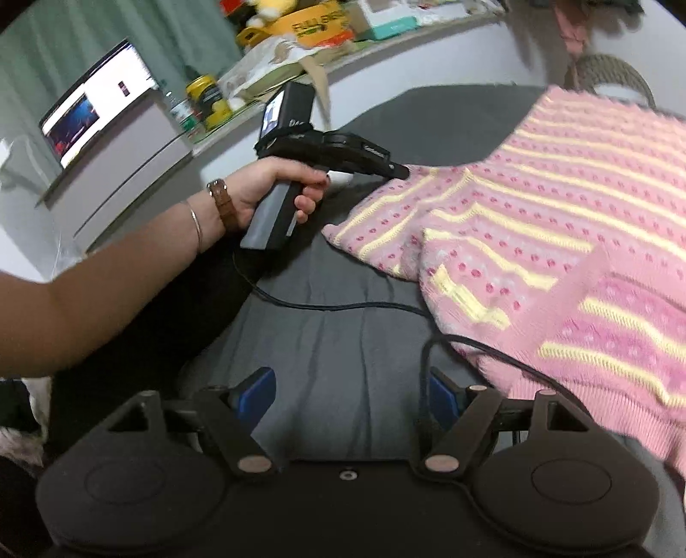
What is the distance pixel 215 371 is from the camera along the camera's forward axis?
30.2 centimetres

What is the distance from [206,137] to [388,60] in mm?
496

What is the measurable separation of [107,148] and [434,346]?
0.608 m

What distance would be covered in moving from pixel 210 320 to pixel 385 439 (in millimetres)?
238

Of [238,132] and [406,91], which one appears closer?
[238,132]

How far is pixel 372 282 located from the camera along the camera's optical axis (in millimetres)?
288

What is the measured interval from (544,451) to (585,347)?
0.167 meters

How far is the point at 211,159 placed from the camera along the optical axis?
0.537 metres

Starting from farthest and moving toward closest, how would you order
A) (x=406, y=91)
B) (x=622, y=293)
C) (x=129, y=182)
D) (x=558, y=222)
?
1. (x=406, y=91)
2. (x=129, y=182)
3. (x=558, y=222)
4. (x=622, y=293)

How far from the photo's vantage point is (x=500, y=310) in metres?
0.210

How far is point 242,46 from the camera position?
3.000 feet

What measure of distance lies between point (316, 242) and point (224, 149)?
0.351 metres

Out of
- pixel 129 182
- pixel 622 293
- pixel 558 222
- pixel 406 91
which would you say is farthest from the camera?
pixel 406 91

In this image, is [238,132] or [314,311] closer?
[314,311]

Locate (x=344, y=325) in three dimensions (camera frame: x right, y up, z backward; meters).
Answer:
(-0.005, -0.023, -0.269)

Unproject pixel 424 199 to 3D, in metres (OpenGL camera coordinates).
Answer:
(0.079, 0.106, -0.322)

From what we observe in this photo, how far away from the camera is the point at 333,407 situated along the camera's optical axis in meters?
0.223

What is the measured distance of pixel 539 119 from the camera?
35.5 centimetres

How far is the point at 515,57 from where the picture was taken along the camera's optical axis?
0.907 metres

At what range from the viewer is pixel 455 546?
37 mm

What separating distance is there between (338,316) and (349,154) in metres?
0.151

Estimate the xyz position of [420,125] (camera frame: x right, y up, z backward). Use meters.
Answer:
(0.124, 0.306, -0.492)

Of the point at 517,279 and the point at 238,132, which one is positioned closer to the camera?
the point at 517,279
